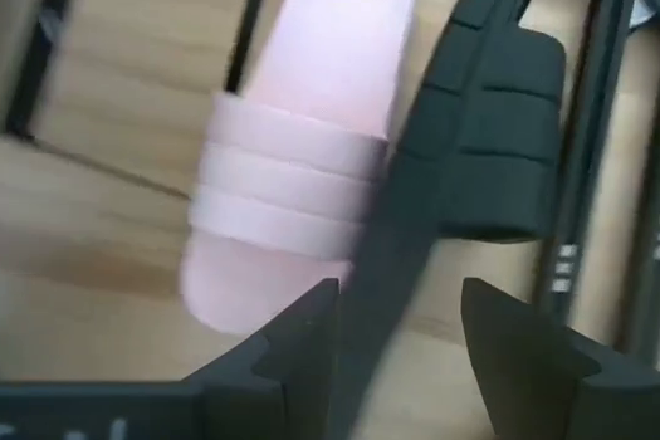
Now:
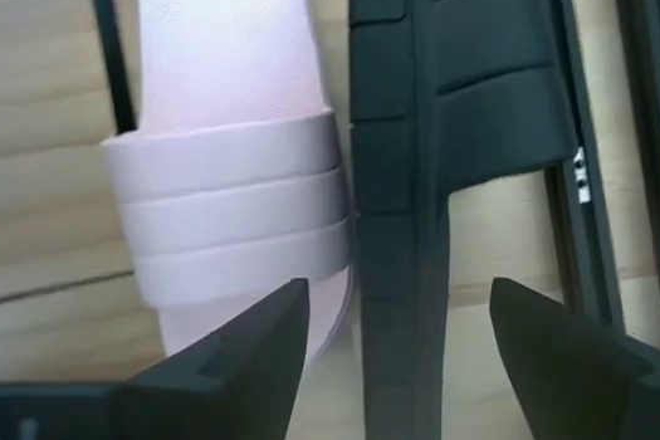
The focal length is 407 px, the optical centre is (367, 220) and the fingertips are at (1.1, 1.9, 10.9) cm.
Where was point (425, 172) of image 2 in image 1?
[431, 207]
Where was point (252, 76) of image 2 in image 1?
[339, 90]
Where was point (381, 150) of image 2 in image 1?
[409, 179]
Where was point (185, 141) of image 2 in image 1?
[273, 117]
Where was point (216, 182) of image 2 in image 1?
[282, 156]
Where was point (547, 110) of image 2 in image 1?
[532, 192]
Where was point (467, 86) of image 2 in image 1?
[481, 154]
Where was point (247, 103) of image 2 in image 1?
[325, 106]
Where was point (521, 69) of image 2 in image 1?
[523, 157]
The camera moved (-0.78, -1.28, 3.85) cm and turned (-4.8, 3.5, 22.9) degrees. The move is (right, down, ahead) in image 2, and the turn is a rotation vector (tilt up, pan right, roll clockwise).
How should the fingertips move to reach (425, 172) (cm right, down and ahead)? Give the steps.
In image 1: (431, 207)
Lens distortion: small
Corrected for the turn = (431, 207) rotated by (4.8, -3.5, -22.9) degrees = (390, 155)
Parallax in x = 390 - 425 = -35 px
Pixels from centre = 390 - 367 = 23 px
Depth = (focal length * move right - pixels from centre * move ahead) / parallax = (407 * (-0.78) - 23 * 3.85) / (-35) = (-317.46 - 88.55) / (-35) = -406.01 / (-35) = 11.6 cm
Right of the camera = (x - centre x) * depth / focal length = (425 - 367) * 11.6 / 407 = 1.7 cm
Down from the camera = (y - centre y) * depth / focal length = (172 - 220) * 11.6 / 407 = -1.4 cm
From the fingertips = (right, down, depth) - fingertips = (1.7, -1.4, 11.6) - (1.1, 1.9, 10.9) = (0.6, -3.3, 0.7) cm
Is that point where the fingertips would close? no
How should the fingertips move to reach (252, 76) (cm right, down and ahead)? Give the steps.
In image 1: (339, 90)
Lens distortion: small
Corrected for the turn = (339, 90) rotated by (4.8, -3.5, -22.9) degrees = (256, 78)
Parallax in x = 256 - 252 = 4 px, too small to triangulate
Estimated depth: about 19.0 cm
Right of the camera = (x - centre x) * depth / focal length = (252 - 367) * 19.0 / 407 = -5.4 cm
Down from the camera = (y - centre y) * depth / focal length = (76 - 220) * 19.0 / 407 = -6.7 cm
From the fingertips = (right, down, depth) - fingertips = (-5.4, -6.7, 19.0) - (1.1, 1.9, 10.9) = (-6.5, -8.6, 8.1) cm
Is that point where the fingertips would close? no
